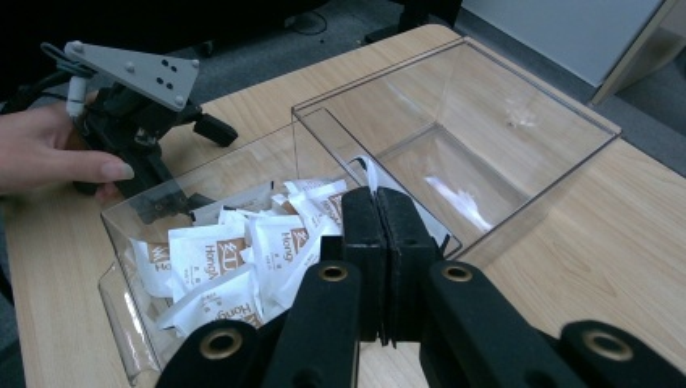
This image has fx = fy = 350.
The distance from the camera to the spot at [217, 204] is 26.6 cm.
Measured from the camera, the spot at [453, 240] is 20.0 cm away.
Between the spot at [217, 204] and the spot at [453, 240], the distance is 17.2 cm.
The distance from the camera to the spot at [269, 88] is 44.7 cm.
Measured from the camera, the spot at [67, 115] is 27.1 cm away.
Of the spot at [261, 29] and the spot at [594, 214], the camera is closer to the spot at [594, 214].
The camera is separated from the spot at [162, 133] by 29.9 cm.
